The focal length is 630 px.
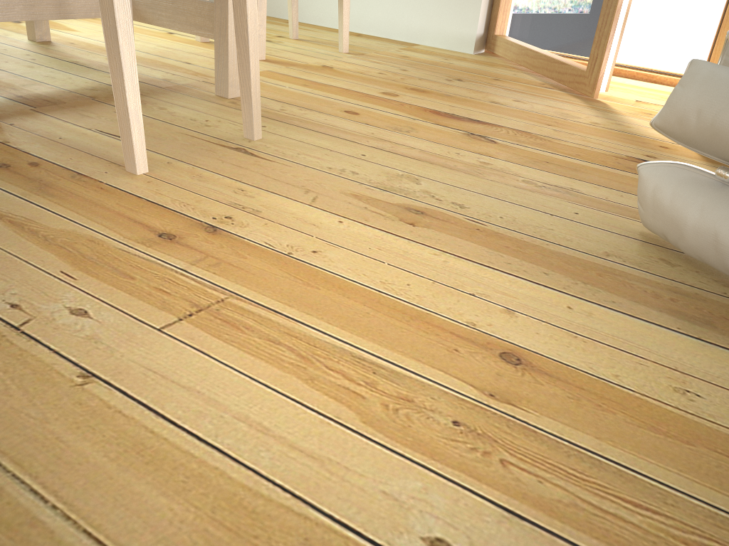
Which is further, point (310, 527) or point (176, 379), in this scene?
point (176, 379)

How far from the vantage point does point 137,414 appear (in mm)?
596

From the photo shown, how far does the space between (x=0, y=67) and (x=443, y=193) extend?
1359mm

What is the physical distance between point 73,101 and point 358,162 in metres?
0.75

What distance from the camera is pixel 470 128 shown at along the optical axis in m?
1.67

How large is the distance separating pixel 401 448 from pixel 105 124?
3.64 feet

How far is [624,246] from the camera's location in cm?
106

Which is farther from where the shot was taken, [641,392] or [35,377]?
[641,392]

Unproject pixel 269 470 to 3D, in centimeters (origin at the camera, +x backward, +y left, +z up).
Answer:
(-55, 8, -19)

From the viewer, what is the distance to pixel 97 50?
211 cm

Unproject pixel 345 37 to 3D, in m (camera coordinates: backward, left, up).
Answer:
(-2.51, 0.08, 0.86)

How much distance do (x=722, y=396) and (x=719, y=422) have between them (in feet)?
0.18

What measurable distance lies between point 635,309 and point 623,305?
0.05 feet

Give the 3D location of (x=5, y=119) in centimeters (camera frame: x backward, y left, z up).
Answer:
(-136, 77, 29)

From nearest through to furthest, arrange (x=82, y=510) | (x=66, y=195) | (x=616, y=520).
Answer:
(x=82, y=510) → (x=616, y=520) → (x=66, y=195)

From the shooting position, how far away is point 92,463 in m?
0.54

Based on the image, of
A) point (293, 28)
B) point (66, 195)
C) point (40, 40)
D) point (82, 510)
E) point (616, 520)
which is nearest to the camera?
point (82, 510)

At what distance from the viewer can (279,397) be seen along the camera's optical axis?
2.09 ft

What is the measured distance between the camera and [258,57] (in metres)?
1.34

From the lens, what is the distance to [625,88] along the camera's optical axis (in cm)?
242

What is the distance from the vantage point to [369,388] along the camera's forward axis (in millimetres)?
664

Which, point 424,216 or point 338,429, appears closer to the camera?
point 338,429

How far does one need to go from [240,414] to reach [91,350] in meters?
0.19
